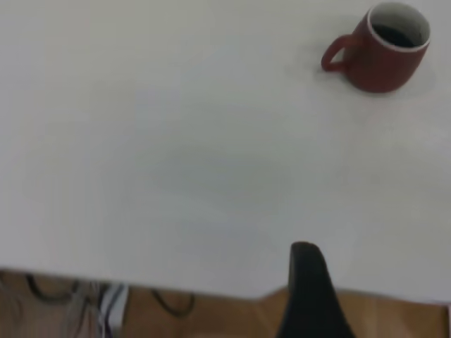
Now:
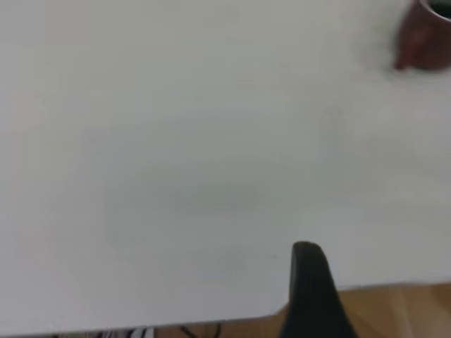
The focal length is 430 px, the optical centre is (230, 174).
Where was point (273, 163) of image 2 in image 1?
[289, 156]
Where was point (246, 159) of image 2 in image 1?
[263, 147]
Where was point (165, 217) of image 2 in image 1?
[174, 186]
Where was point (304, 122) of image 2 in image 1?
[327, 123]
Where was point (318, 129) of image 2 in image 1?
[340, 132]
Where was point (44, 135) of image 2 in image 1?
[72, 81]
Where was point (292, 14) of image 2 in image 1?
[338, 14]
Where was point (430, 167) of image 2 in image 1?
[441, 193]
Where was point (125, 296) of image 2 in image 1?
[120, 253]
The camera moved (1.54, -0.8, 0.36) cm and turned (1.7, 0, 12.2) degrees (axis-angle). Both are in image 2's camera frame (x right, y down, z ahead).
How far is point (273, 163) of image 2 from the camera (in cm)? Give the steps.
Same point in image 1: (289, 156)
Lens distortion: small
With the camera's turn undone = (289, 156) rotated by (-1.7, 0, -12.2) degrees = (285, 157)
Disparity in x = 285 − 273 = 12 px
Pixels from centre = 285 − 230 = 55 px
Depth = (focal length × move right − pixels from centre × move ahead) ÷ disparity = (430 × 1.54 − 55 × 0.36) ÷ 12 = (662.2 − 19.8) ÷ 12 = 642.4 ÷ 12 = 53.5 cm
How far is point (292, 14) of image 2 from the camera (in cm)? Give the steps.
Same point in image 1: (338, 14)
Lens distortion: small
With the camera's turn undone = (338, 14) rotated by (-1.7, 0, -12.2) degrees = (302, 9)
Disparity in x = 302 − 292 = 10 px
Pixels from centre = 302 − 230 = 72 px
Depth = (focal length × move right − pixels from centre × move ahead) ÷ disparity = (430 × 1.54 − 72 × 0.36) ÷ 10 = (662.2 − 25.92) ÷ 10 = 636.28 ÷ 10 = 63.6 cm
